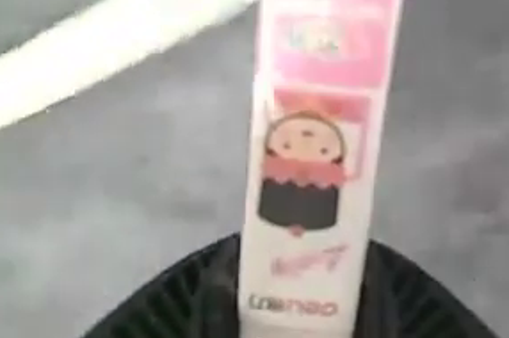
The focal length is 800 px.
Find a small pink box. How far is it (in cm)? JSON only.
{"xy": [333, 0], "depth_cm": 9.3}
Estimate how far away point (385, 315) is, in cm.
11.4
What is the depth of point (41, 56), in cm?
15.3
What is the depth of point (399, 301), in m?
0.116
